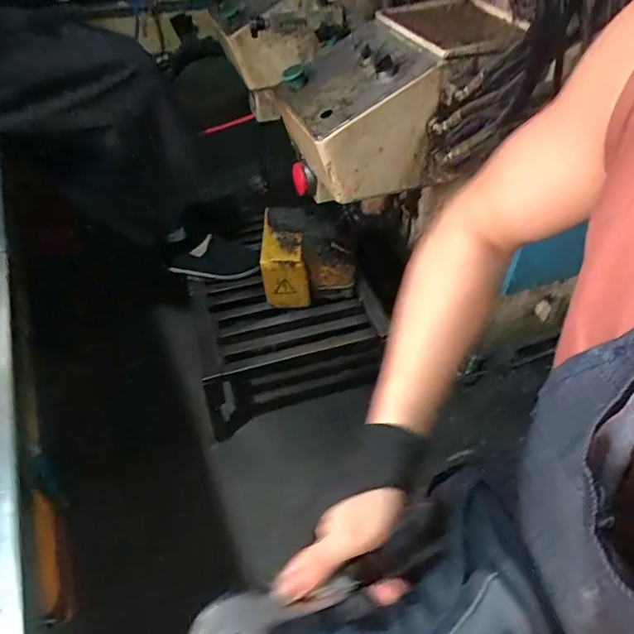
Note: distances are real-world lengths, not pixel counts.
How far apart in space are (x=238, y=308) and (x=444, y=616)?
0.938 metres

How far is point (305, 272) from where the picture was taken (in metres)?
1.161

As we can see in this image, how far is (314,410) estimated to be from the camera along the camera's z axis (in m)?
1.291

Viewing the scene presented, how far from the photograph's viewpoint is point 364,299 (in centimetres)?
124.5

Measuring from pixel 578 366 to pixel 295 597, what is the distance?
8.95 inches

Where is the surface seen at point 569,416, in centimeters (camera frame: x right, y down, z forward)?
(16.2, 6.4, 31.8)

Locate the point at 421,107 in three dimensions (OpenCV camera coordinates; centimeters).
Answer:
(16.2, -32.4, 76.6)

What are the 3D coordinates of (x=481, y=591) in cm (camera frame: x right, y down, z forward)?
(12.6, 21.1, 38.2)

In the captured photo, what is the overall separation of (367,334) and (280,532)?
0.525 m

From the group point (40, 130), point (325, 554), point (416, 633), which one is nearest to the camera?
point (325, 554)

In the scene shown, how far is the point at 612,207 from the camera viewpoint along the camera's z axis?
0.267 m

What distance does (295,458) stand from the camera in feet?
4.187

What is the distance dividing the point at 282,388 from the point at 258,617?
3.282 ft

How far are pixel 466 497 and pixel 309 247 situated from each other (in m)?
0.809

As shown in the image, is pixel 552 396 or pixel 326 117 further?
pixel 326 117

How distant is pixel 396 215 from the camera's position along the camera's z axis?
1316mm

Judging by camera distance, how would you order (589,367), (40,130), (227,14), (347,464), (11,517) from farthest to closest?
(347,464)
(227,14)
(40,130)
(11,517)
(589,367)

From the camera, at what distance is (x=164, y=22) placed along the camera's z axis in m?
1.486

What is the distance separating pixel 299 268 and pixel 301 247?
0.054 m

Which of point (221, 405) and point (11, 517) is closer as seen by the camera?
point (11, 517)

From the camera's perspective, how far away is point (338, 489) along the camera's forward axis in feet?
4.170

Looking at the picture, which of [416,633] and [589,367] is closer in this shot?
[589,367]

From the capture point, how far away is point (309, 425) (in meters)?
1.286
